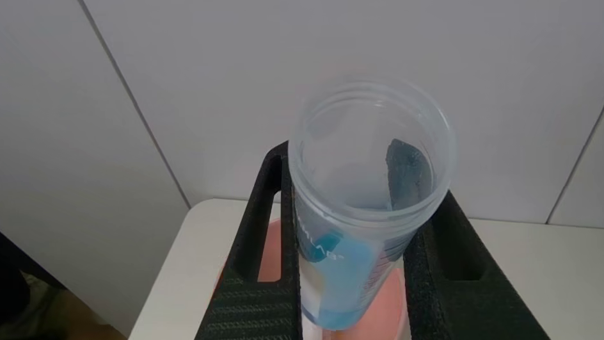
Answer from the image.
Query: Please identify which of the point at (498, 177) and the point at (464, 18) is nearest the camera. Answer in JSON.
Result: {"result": "point at (464, 18)"}
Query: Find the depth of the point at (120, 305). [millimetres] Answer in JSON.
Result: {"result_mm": 868}
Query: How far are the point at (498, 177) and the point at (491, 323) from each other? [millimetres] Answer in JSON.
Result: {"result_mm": 348}
